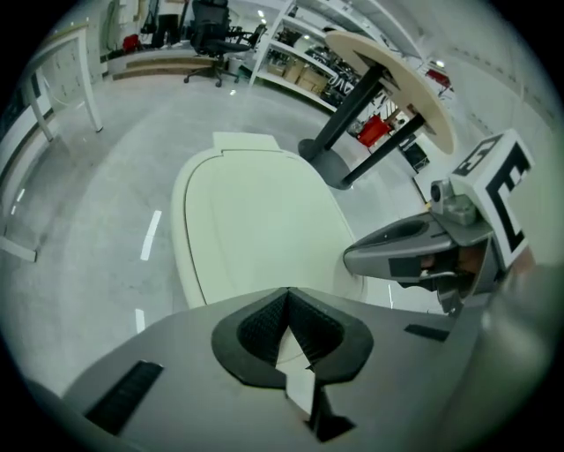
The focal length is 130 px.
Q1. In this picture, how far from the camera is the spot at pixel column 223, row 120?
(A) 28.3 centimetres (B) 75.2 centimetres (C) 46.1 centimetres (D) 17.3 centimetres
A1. B

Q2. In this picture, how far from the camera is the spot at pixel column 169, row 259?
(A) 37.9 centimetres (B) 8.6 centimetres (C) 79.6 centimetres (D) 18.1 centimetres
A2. A

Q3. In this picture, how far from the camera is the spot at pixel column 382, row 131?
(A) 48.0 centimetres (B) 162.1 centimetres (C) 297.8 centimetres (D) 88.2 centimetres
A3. B

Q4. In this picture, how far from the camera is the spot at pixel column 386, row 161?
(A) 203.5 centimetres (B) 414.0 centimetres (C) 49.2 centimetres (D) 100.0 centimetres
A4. A

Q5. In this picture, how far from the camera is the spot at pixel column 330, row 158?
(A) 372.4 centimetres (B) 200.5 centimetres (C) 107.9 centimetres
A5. C

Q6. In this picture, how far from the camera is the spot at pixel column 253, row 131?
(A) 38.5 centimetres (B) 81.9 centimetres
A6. B

